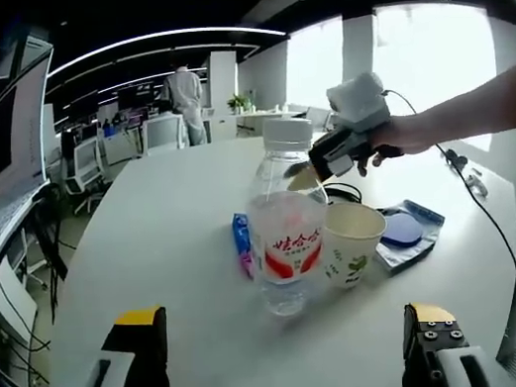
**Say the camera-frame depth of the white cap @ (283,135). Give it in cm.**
11.6 centimeters

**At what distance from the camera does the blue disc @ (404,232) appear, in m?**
0.298 meters

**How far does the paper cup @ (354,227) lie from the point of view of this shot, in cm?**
22.2 centimeters

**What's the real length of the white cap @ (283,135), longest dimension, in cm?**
3.0 centimeters

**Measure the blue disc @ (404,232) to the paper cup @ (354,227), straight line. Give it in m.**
0.144 meters

